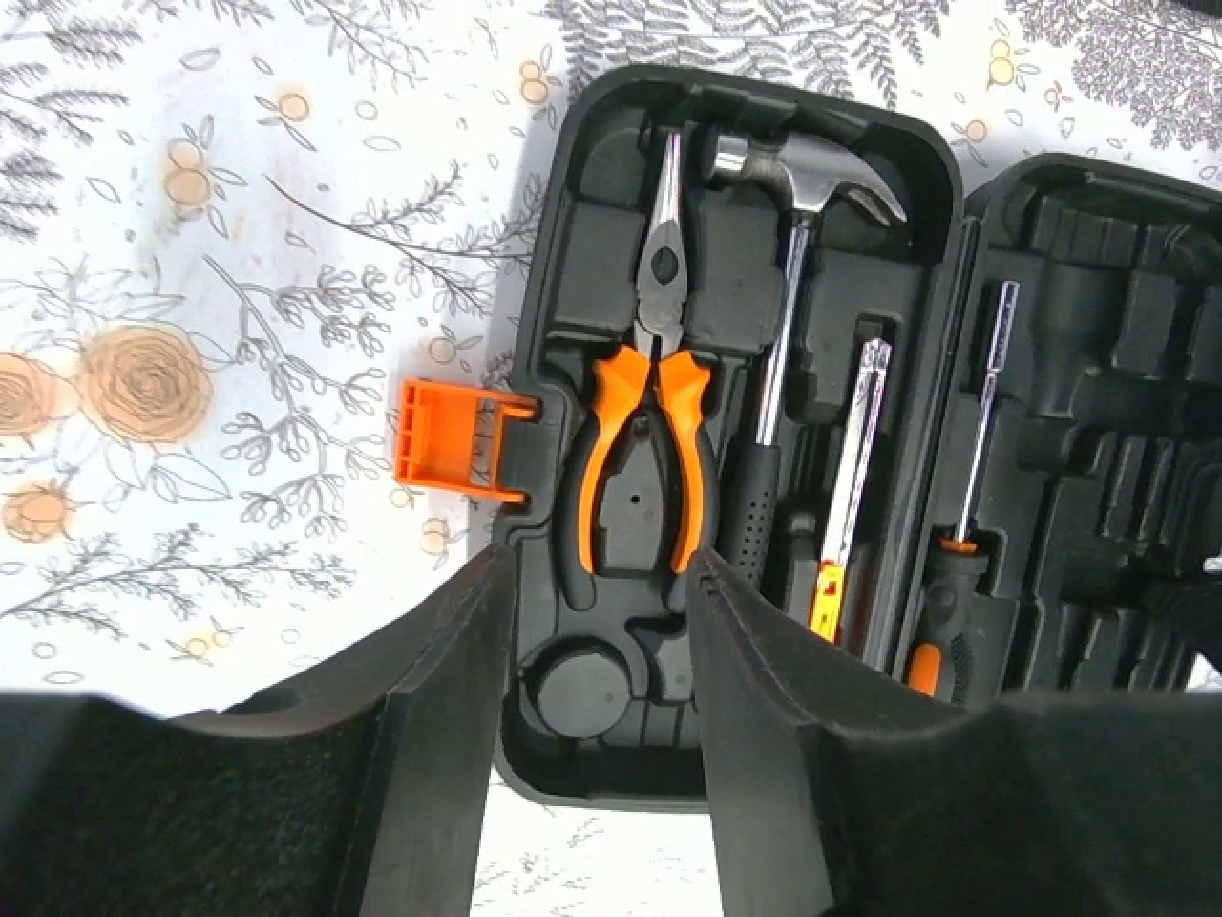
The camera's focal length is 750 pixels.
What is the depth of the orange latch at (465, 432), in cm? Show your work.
Physical span ≈ 3.5 cm
Opposite edges: (457, 489), (472, 389)
Span in the image = √((472 − 457)² + (489 − 389)²) = 101 px
Depth = focal length × physical span / span in the image = 750 × 3.5 / 101 = 26.0 cm
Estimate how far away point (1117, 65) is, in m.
0.293
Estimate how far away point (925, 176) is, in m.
0.259
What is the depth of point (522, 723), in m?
0.269
